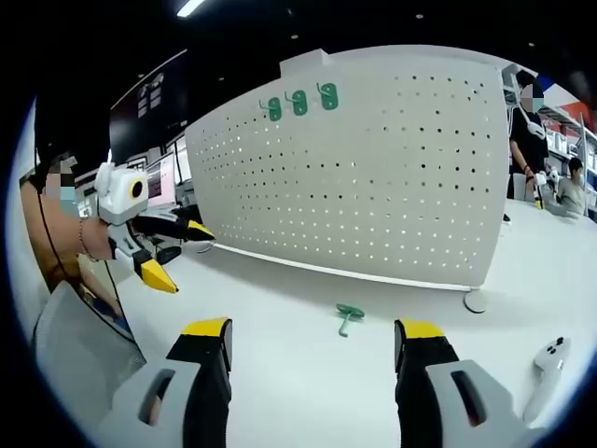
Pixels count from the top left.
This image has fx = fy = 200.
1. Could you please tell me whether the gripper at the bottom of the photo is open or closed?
The gripper is open, with its two fingers spread apart.
2. Which is at a greater distance from the camera, the spot at pixel x=142, y=188 or the spot at pixel x=239, y=321?
spot at pixel x=239, y=321
3. quick q: the spot at pixel x=409, y=213 under 0.4m from the cam?
Yep.
4. How far from the camera would you say the white pegboard seen at x=373, y=177 is, in m?
0.274
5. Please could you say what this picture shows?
A gripper with yellow-tipped fingers is held over a white table where a small green hook lies in front of a white pegboard with three green hooks on it, while another gripper is seen at the left and people are in the background.
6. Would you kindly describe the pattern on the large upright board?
It is covered with rows of small round holes.
